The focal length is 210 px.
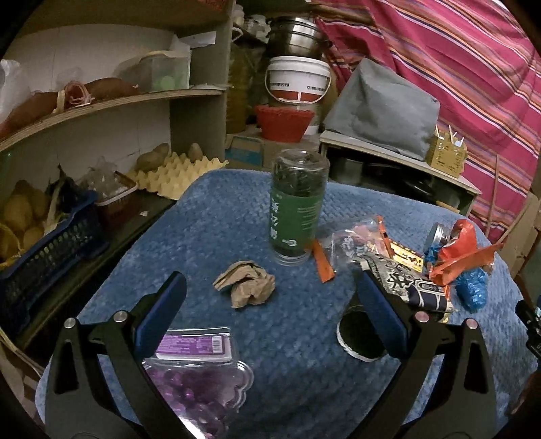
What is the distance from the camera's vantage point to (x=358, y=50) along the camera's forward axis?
0.777 meters

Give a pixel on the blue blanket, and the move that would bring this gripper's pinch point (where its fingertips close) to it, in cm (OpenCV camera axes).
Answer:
(288,337), offset (1.7, 7.9, 4.1)

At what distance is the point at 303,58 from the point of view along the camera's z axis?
71.5 cm

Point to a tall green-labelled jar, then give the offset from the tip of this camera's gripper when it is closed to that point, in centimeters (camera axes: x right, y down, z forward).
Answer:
[297, 205], offset (2.7, -4.4, 7.4)

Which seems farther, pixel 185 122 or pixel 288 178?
pixel 185 122

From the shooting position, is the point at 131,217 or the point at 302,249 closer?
the point at 302,249

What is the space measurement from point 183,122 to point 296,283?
2.510 feet

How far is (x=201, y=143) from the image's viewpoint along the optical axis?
740mm

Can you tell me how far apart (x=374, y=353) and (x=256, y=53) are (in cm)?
117.9

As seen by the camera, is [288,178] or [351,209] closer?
[288,178]

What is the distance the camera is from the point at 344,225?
10.11 inches

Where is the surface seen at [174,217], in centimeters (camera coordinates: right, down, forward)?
(-15.5, 0.4, 31.3)

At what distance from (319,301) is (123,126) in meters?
0.743

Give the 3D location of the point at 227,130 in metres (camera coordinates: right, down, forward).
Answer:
(-0.169, -0.334, 0.770)

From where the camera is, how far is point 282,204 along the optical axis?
0.210 metres

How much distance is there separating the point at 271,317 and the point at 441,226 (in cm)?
30.6

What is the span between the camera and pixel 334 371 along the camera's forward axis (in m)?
0.140

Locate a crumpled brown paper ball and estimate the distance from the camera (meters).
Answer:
[244, 282], 0.189 meters

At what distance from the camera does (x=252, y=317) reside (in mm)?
187

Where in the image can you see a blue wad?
(471, 290)

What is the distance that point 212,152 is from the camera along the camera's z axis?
743 mm

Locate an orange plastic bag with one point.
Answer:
(460, 254)
